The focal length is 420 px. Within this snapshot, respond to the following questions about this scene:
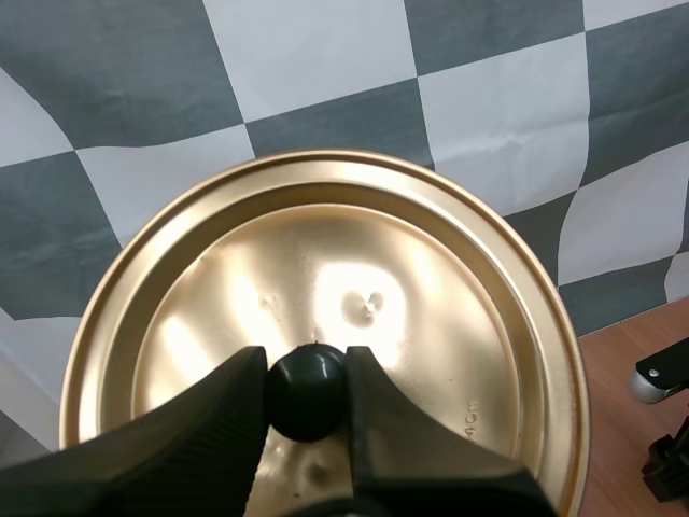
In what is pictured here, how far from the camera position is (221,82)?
341mm

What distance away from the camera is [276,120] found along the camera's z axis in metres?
0.361

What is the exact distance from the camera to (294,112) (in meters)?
0.362

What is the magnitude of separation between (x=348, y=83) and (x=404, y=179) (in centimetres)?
23.8

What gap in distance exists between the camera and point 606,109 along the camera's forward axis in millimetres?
400

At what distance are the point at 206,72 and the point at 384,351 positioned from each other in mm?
292

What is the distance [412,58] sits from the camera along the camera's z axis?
362mm

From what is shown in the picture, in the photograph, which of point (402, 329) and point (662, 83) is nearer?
point (402, 329)

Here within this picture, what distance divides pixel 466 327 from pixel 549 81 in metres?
0.332

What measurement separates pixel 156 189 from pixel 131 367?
0.263 metres

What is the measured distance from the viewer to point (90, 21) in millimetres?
307

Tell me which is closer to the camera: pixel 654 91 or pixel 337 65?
pixel 337 65

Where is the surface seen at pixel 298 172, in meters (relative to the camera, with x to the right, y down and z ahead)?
(-0.020, -0.032, 0.161)

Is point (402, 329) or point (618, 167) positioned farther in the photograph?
point (618, 167)

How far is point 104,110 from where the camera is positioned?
1.098 ft

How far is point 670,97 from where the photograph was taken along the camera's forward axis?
16.17 inches

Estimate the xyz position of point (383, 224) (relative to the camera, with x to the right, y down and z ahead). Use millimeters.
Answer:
(12, -13, 161)
